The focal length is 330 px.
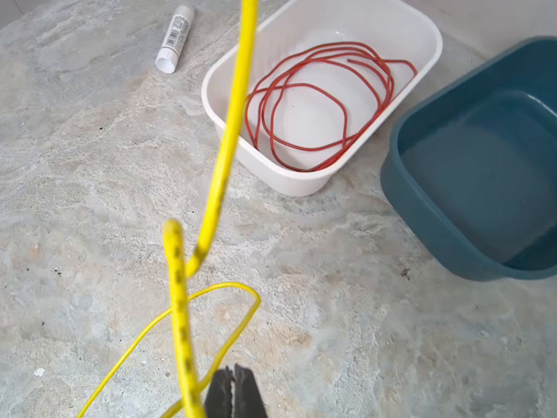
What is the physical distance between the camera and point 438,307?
0.325 m

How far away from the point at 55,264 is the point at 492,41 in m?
0.574

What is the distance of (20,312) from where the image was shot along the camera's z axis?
284 mm

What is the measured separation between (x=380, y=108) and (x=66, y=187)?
36.4 centimetres

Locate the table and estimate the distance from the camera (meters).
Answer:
[10,192], 0.327 meters

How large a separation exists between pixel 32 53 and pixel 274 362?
18.83 inches

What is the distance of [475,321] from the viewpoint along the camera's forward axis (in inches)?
12.76

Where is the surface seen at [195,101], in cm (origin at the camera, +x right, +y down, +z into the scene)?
(-10.6, -12.3, 39.1)

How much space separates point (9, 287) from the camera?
291mm

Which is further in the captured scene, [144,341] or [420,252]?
[420,252]

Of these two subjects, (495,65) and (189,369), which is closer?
(189,369)

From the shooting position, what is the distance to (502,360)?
1.031 ft

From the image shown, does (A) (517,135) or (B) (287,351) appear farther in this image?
(A) (517,135)

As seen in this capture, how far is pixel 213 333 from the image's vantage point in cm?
29.6

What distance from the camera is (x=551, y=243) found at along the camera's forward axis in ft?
1.089

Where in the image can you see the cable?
[237, 91]

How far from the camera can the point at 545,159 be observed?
0.392 meters

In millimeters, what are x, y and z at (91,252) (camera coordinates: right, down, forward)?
(-193, 42, 311)

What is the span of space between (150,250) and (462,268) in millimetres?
287
